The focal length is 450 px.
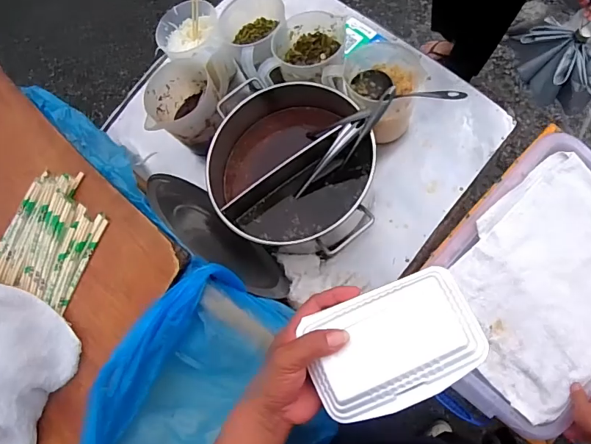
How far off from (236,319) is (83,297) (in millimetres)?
256

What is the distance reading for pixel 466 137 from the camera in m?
0.91

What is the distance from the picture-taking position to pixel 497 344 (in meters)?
0.67

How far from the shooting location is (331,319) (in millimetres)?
437

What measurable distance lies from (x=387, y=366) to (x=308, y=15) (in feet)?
2.30

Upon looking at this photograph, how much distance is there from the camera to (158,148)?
1.03m

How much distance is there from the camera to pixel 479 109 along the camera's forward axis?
3.056ft

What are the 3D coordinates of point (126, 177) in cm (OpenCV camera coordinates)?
(-27.0, -7.5, 68.0)

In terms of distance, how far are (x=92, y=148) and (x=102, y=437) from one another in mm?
447

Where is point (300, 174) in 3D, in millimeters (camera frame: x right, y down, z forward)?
(8, -91, 873)

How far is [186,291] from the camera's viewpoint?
1.920ft

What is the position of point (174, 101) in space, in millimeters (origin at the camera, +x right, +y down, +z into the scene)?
(-268, -255, 924)

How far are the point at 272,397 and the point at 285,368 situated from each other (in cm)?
3.2

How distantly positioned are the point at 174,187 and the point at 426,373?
587 millimetres

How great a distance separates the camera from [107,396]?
1.887 feet

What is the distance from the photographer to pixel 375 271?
864mm

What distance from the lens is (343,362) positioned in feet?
1.36
